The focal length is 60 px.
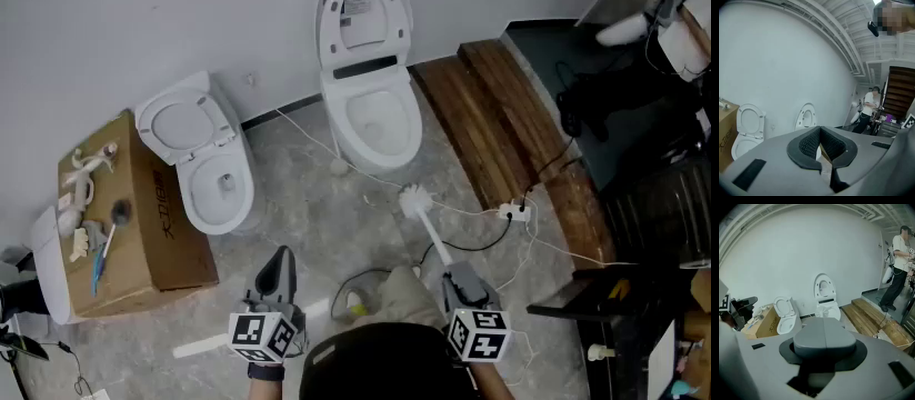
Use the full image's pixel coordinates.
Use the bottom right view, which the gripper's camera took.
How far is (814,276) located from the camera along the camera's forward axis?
1062mm

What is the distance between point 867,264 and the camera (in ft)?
3.233

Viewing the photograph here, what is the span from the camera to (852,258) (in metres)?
0.930

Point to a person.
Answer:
[898, 254]

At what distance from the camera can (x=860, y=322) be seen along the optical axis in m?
0.950

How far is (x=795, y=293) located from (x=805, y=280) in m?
0.346

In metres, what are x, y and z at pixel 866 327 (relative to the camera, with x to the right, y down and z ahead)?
(0.924, 0.495, 0.817)

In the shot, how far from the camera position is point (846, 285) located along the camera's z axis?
4.060 feet

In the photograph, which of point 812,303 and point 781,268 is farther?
point 812,303

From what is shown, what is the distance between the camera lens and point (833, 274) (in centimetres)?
108.5

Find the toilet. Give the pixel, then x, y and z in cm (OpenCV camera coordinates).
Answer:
[825, 300], at (17.4, -3.3, 111.1)

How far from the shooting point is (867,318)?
0.946 m

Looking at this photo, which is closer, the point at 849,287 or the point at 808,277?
the point at 808,277

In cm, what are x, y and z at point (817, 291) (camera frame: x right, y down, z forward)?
(0.2, -19.7, 103.6)

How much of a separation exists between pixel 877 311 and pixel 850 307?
2.256 ft

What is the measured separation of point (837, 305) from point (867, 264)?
4.362ft

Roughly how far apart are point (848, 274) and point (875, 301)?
3.222 ft

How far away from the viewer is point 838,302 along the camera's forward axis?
4.773 ft
